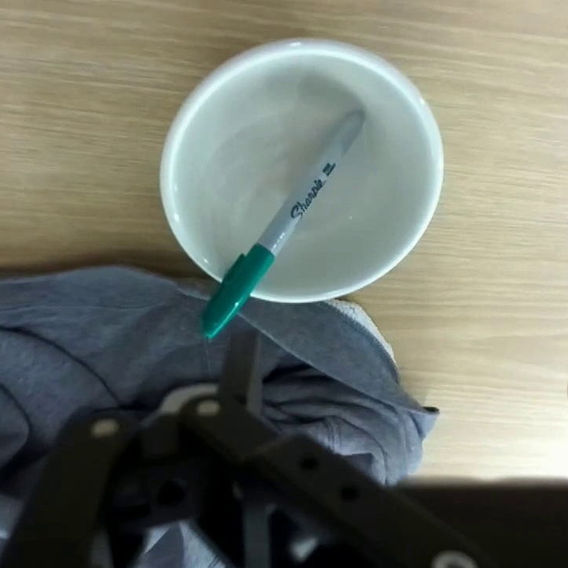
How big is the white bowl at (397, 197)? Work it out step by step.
True size ≈ 13.0 cm
Edges: (166, 219), (436, 122)
Size in pixels = √((436 − 166)² + (219 − 122)²) = 287 px
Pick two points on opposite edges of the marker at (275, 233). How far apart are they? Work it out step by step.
True size ≈ 13.7 cm
Edges: (203, 333), (362, 114)
Size in pixels = √((362 − 203)² + (333 − 114)²) = 271 px
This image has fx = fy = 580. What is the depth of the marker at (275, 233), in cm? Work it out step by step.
Distance from the camera = focal length × true size ÷ size in pixels = 580 × 13.7 ÷ 271 = 29.3 cm
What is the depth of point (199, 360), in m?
0.38
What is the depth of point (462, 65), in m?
0.30
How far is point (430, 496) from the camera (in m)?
0.09
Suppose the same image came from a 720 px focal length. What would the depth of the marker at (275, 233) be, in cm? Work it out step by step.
Distance from the camera = focal length × true size ÷ size in pixels = 720 × 13.7 ÷ 271 = 36.4 cm
